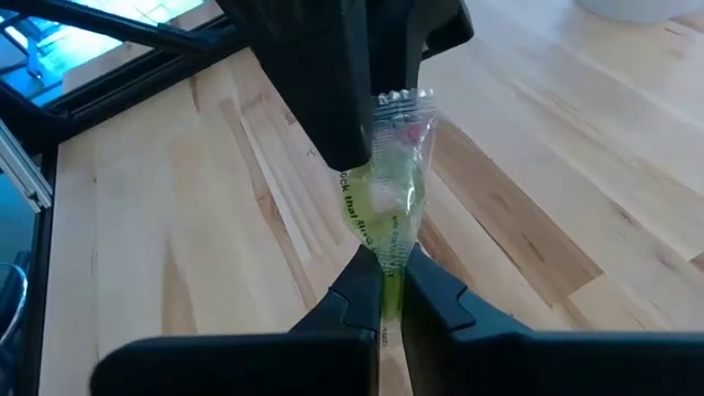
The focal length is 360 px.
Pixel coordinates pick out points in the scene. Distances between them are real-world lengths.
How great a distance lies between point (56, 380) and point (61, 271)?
0.107 m

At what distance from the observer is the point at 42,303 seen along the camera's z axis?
0.323 m

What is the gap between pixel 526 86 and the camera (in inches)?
12.85

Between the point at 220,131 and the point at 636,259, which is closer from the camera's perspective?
the point at 636,259

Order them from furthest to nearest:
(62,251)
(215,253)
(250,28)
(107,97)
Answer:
(107,97), (62,251), (215,253), (250,28)

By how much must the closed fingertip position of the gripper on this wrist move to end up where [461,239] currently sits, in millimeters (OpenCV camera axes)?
(65, 12, 154)

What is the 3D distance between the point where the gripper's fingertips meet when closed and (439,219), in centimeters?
17.4

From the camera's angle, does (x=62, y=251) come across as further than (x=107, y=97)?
No

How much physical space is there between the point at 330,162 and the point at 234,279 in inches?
9.00

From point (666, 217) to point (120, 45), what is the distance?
717mm

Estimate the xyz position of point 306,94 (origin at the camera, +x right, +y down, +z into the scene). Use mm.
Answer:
(-14, -27, 92)

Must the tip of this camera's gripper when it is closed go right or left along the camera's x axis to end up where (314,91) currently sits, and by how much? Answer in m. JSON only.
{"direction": "left", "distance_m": 0.022}

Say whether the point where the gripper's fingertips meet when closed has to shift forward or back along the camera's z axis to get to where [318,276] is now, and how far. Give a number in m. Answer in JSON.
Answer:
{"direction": "forward", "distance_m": 0.165}

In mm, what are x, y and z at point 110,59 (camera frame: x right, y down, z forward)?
(-381, -212, 541)

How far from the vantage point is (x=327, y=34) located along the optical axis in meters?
0.086

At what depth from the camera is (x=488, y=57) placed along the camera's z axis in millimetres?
358

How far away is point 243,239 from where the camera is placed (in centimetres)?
30.9

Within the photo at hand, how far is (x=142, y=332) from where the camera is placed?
0.930 ft

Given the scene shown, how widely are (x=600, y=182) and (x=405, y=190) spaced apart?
23.2 cm

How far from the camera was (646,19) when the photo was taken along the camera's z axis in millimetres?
331

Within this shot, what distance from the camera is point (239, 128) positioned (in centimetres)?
39.0

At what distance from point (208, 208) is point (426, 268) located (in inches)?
11.77

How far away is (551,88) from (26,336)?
510 mm

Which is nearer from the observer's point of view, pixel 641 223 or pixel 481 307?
pixel 481 307

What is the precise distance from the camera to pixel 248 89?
0.424m

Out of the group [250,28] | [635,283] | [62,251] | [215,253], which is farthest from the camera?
[62,251]

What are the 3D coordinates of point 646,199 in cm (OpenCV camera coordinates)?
(20.0, 0.1, 24.6)
